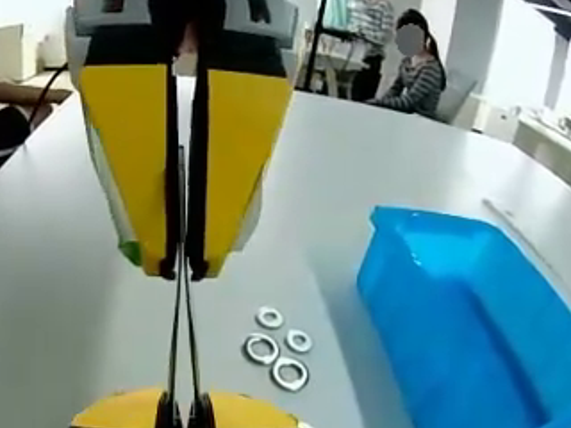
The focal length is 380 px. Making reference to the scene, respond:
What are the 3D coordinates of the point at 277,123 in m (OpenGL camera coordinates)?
(-0.001, 0.020, -0.083)

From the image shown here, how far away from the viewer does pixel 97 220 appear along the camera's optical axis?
237mm

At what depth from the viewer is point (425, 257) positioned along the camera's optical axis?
0.26 metres

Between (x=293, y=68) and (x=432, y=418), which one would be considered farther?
(x=432, y=418)

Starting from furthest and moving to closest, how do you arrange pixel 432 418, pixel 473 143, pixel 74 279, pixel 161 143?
pixel 473 143 > pixel 74 279 > pixel 432 418 > pixel 161 143

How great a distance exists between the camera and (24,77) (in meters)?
3.13

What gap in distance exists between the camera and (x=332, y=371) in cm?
17.8

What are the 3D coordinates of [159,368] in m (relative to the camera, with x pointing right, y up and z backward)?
(-0.054, -0.070, -0.153)

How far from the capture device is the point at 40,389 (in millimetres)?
121

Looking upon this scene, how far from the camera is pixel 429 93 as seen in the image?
2047mm

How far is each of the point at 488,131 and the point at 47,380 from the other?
3.52 meters

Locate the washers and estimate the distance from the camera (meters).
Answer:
[289,375], 0.170 meters

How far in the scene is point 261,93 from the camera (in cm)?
8.5

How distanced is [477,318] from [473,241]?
2.21 inches

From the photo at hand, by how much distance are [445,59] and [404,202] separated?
13.234 feet

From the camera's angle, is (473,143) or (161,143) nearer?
(161,143)

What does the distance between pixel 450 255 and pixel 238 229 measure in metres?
0.23

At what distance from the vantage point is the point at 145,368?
150mm
